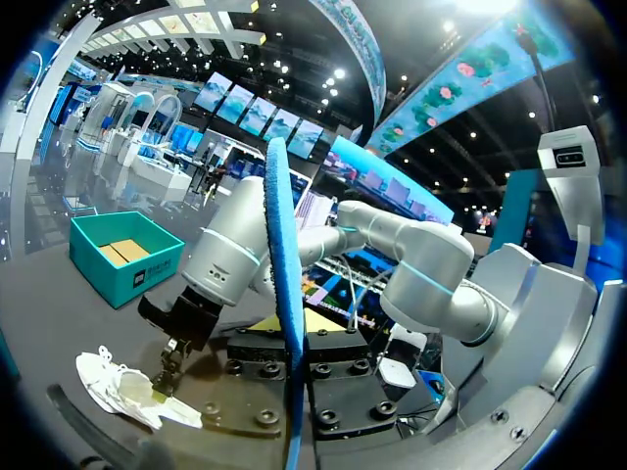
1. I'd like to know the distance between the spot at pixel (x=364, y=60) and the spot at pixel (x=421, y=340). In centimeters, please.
445.5
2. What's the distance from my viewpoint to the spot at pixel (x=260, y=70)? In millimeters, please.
4808
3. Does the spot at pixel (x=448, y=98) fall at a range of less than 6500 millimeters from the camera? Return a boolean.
true
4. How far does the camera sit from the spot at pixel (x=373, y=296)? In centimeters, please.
248.2
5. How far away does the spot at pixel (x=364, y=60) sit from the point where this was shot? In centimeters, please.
279.1
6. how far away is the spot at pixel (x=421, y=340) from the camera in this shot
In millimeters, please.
1427
